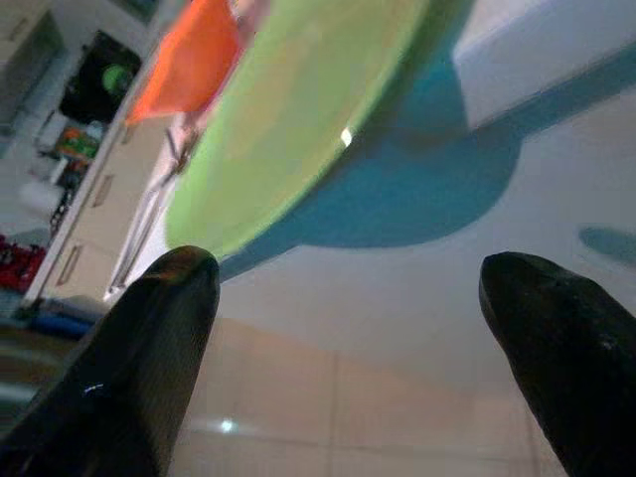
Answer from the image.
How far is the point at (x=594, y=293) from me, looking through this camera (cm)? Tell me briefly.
The z-distance from the camera to the point at (x=594, y=293) is 7.0 centimeters.
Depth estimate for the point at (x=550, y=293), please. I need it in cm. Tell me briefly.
Seen from the camera, the point at (x=550, y=293) lies at a depth of 7.3 centimeters.
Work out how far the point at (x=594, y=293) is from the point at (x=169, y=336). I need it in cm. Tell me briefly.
The distance of the point at (x=594, y=293) from the point at (x=169, y=336) is about 7.5 centimeters.
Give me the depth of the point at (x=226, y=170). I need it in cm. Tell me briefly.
From the lens, the point at (x=226, y=170) is about 25.5 centimeters away.
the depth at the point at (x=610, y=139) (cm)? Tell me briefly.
The estimated depth of the point at (x=610, y=139) from the camera is 14.5 centimeters.
